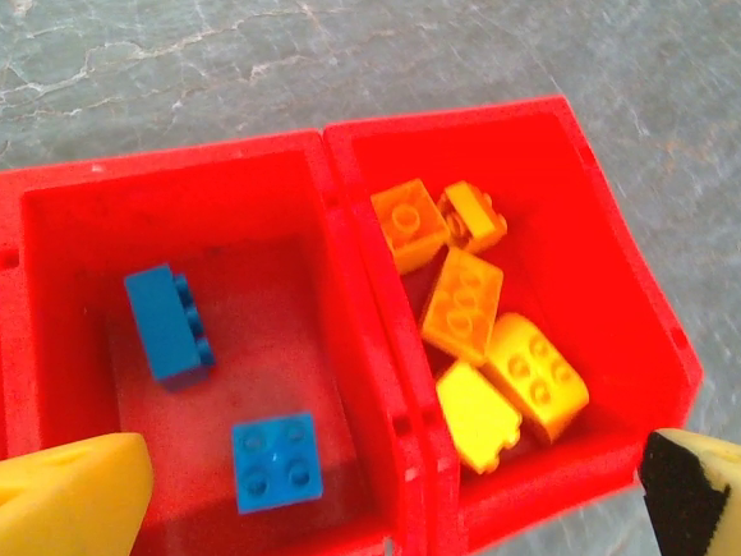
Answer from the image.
If the yellow brick seen at <484, 424> were packed so it is in the same image column as the blue lego seen at <277, 465>, would that mean pushing it left?
(A) yes (B) no
-> A
Suppose the blue lego seen at <277, 465> was accidentally set down in the yellow brick seen at <484, 424>'s spot. To return it, should it go right or left in this view?
(A) right (B) left
-> B
